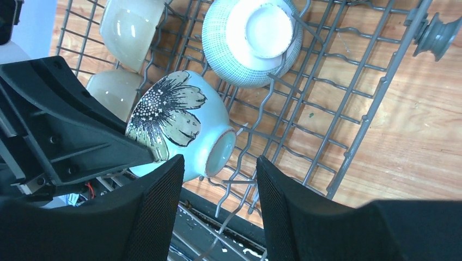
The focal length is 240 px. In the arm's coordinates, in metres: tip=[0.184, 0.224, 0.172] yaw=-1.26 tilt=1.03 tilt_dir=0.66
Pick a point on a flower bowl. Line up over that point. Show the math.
Flower bowl: pixel (174, 128)
Going straight down, the gripper lands at: (287, 153)
Error right in the image: about -0.051 m
Error up in the image: about 0.023 m
Image right, in the arm's axes = (cos(yaw), sin(yaw)) = (cos(-1.26), sin(-1.26)) = (0.306, -0.952)
Image up, in the arm's axes = (-sin(yaw), cos(yaw)) = (0.952, 0.306)
Move = error right * image right + error up * image up = -0.051 * (0.306, -0.952) + 0.023 * (0.952, 0.306) = (0.006, 0.056) m
Target = tip + move = (0.184, 0.224) + (0.006, 0.056) = (0.190, 0.280) m
Distance to move = sqrt(0.006^2 + 0.056^2) = 0.056 m
Already lined up (within 0.02 m)? 0.056 >= 0.02, so no
